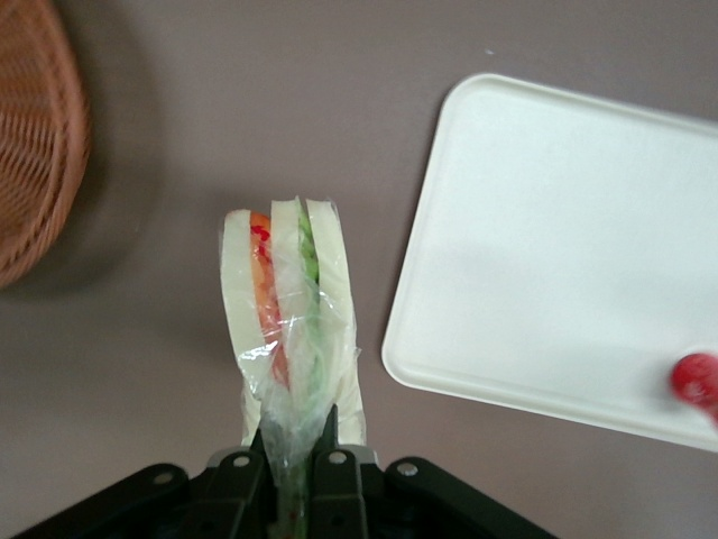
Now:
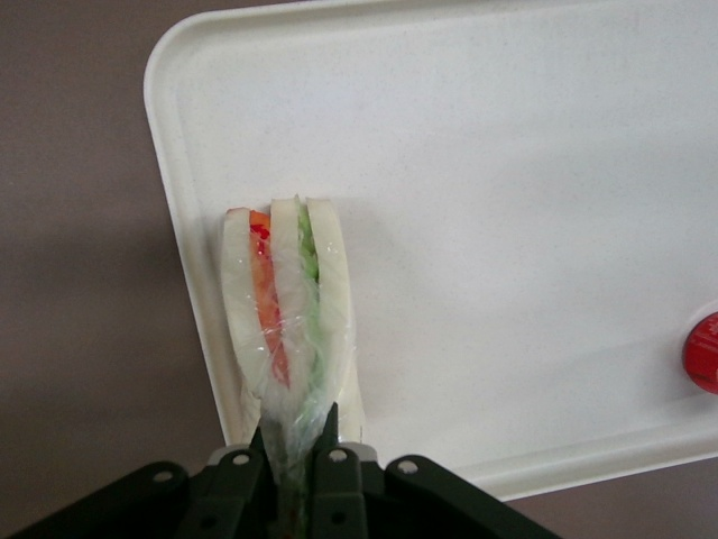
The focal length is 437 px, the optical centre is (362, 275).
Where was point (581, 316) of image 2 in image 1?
[620, 321]
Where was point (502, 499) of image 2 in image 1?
[526, 412]
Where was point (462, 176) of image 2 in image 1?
[587, 212]
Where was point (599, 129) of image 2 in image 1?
[679, 215]
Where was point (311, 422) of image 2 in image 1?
moved
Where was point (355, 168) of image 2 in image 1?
[530, 184]
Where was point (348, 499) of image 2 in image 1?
on the gripper
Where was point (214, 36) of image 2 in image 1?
[489, 84]
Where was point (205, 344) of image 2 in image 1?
[405, 249]
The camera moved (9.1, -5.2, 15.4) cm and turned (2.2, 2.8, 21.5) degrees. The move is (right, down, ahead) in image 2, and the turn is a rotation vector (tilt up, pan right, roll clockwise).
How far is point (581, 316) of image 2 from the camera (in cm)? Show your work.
Same point in image 1: (620, 321)
Lens distortion: small
With the camera's turn undone = (620, 321) rotated by (-2.2, -2.8, -21.5) degrees = (595, 245)
Disparity in y = 245 - 316 = -71 px
Pixels from centre = 245 - 275 = -30 px
Depth = (focal length · move down - pixels from centre · move ahead) / disparity = (437 · (-5.2) - (-30) · 15.4) / (-71) = (-2272.4 - (-462)) / (-71) = -1810.4 / (-71) = 25.5 cm
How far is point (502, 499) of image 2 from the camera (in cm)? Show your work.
Same point in image 1: (526, 412)
Lens distortion: small
With the camera's turn undone = (526, 412) rotated by (-2.2, -2.8, -21.5) degrees = (545, 362)
Disparity in y = 362 - 499 = -137 px
Pixels from centre = 362 - 275 = 87 px
Depth = (focal length · move down - pixels from centre · move ahead) / disparity = (437 · (-5.2) - 87 · 15.4) / (-137) = (-2272.4 - 1339.8) / (-137) = -3612.2 / (-137) = 26.4 cm
